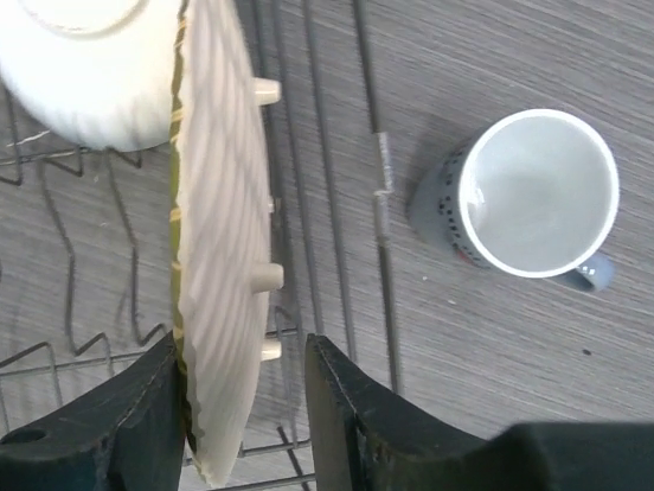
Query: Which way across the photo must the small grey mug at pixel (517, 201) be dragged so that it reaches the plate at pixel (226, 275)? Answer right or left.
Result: left
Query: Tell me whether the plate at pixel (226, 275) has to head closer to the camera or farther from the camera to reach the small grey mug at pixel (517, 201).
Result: farther
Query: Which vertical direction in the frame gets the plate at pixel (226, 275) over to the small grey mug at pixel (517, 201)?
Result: up
